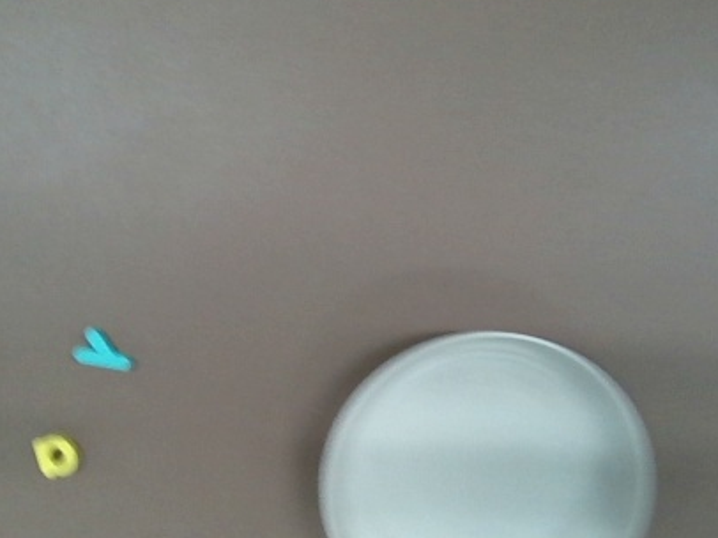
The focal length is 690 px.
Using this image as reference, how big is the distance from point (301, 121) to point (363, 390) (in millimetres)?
165

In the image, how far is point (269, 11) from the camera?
1.350 feet

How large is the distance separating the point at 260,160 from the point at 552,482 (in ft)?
0.895

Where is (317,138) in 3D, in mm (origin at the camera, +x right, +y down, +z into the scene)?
(-26, -78, 418)

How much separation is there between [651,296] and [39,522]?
42.3 cm

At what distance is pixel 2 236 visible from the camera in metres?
0.417

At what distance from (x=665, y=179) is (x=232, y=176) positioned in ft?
0.856

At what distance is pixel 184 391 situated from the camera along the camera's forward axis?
0.429 metres

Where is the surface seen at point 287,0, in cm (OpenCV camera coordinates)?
(-4.3, -15.7, 41.1)

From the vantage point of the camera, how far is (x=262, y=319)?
1.399ft

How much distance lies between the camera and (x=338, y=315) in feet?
1.403

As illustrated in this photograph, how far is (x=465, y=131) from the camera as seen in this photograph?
0.421 metres

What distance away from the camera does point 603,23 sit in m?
0.419

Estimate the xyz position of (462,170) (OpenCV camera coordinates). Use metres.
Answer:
(0.062, -0.059, 0.423)

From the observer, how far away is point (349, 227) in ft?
1.389

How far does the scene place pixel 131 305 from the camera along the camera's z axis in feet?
1.388

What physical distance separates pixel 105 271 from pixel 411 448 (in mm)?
223

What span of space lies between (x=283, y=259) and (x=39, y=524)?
0.244m
